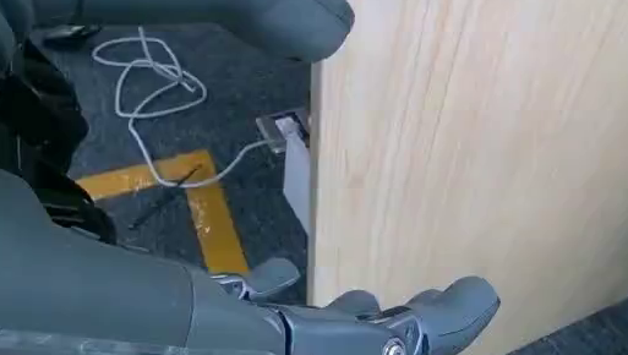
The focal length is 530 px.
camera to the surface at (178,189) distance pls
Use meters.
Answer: 0.951 m or so.
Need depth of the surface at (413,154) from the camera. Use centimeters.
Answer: About 35.5 cm from the camera.
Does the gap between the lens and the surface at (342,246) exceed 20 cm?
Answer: yes
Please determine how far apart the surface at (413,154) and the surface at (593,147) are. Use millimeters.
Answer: About 197 mm apart.
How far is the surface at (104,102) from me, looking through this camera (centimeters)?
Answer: 109.2 cm, roughly.
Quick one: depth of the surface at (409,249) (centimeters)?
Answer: Roughly 44.2 cm.
